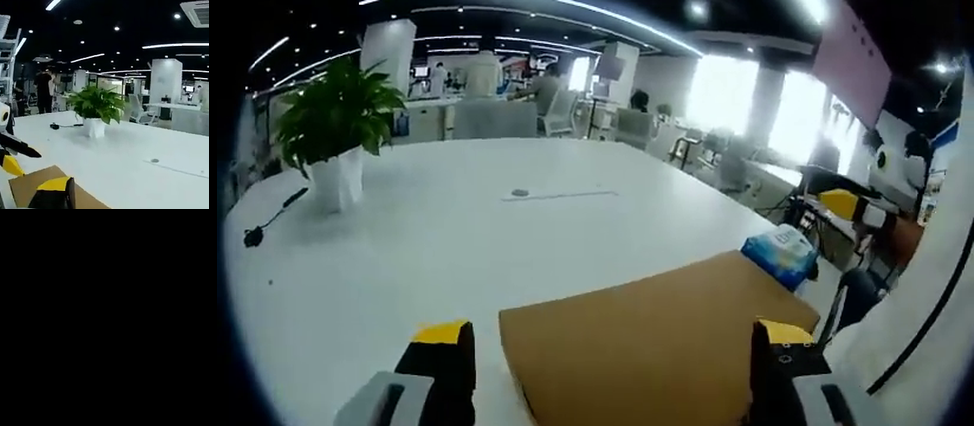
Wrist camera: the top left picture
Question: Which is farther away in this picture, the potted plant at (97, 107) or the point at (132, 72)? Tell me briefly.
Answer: The point at (132, 72) sits farther back.

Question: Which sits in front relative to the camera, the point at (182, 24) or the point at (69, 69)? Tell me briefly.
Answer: The point at (182, 24) is closer to the camera.

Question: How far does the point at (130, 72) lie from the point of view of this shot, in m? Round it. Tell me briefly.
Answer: The point at (130, 72) sits about 5.8 meters away.

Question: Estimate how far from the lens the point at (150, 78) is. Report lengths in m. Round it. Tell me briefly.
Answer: Its depth is about 5.5 meters.

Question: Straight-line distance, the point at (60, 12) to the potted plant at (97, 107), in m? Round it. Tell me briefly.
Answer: It comes to 3.2 meters.

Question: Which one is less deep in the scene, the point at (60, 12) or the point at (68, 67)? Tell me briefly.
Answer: Closer: the point at (60, 12)

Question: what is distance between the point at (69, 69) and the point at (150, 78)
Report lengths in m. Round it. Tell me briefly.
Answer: They're about 3.5 meters apart.

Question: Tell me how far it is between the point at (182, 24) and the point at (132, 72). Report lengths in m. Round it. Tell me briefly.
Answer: 3.2 meters or so.

